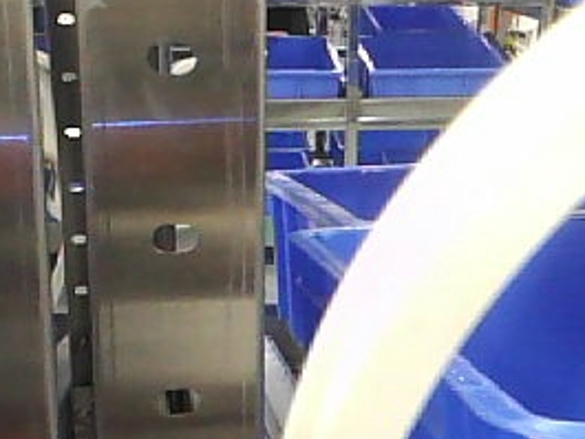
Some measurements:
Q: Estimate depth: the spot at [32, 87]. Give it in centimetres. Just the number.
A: 25.4
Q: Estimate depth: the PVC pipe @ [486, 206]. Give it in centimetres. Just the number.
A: 9.1
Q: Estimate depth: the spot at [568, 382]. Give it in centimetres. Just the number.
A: 72.3
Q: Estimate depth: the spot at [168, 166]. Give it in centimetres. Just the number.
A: 27.7
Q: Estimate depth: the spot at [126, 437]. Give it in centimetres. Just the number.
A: 30.5
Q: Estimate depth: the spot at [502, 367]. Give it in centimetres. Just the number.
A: 71.1
